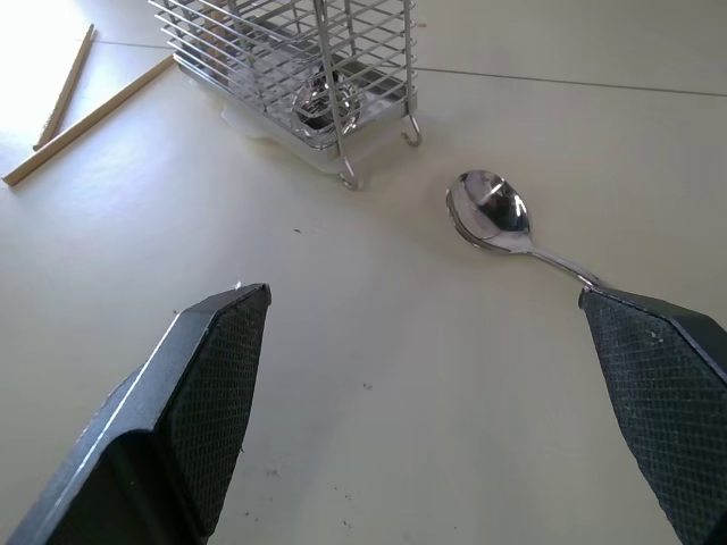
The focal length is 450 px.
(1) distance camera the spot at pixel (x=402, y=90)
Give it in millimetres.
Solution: 296
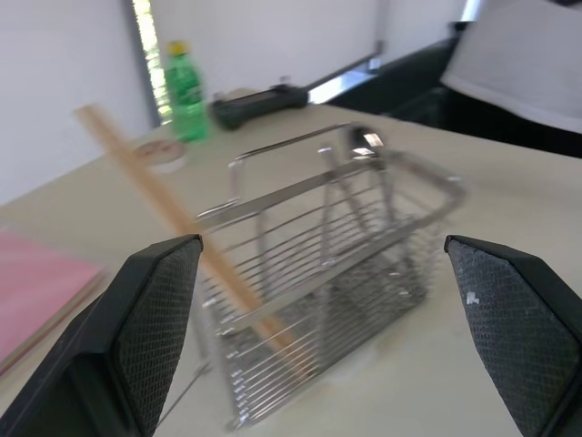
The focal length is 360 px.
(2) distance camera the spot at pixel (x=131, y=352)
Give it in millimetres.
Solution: 62
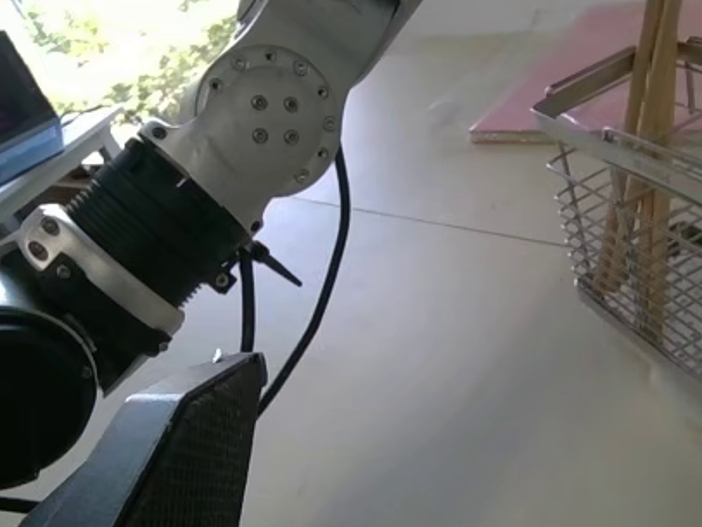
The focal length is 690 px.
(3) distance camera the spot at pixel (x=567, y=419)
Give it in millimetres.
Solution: 356
